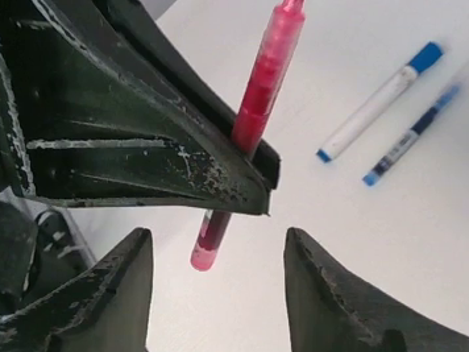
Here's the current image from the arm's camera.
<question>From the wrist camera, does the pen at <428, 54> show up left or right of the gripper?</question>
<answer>Right</answer>
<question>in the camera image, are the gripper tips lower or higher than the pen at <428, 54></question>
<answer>Lower</answer>
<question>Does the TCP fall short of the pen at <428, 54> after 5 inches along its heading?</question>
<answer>Yes</answer>
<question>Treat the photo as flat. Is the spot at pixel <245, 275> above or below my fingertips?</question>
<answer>Below</answer>
